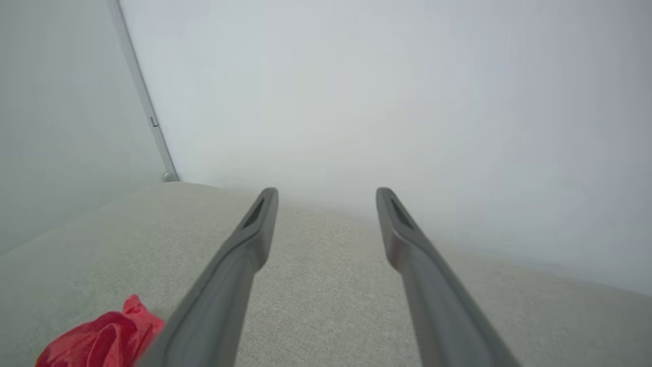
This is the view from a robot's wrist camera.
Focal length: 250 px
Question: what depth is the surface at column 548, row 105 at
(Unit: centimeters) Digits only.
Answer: 39.4

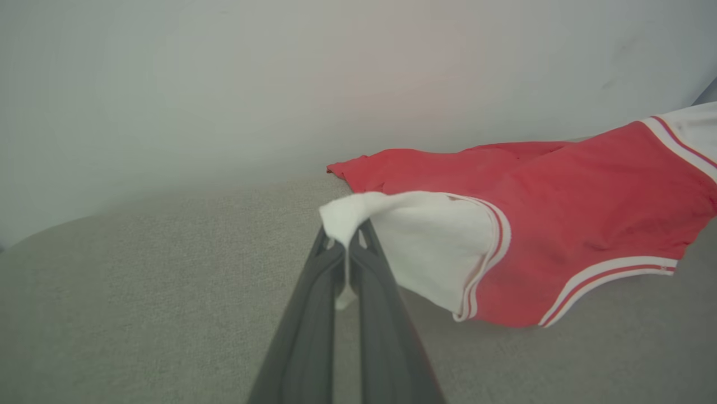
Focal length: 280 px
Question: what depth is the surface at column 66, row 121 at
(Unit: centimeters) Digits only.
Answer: 39.9

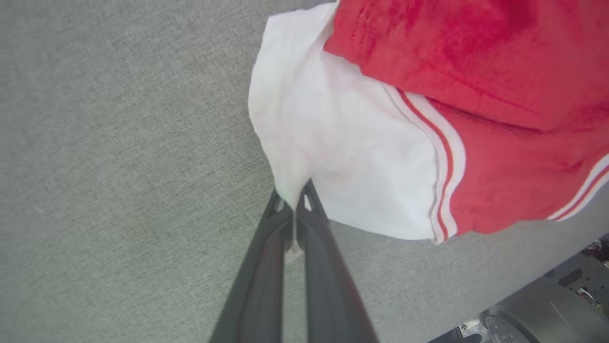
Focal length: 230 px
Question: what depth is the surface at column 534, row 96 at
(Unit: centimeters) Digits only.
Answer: 12.6

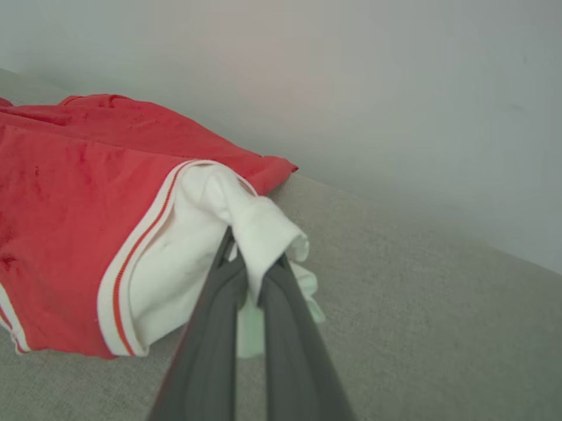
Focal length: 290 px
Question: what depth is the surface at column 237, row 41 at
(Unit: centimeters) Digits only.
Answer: 40.0

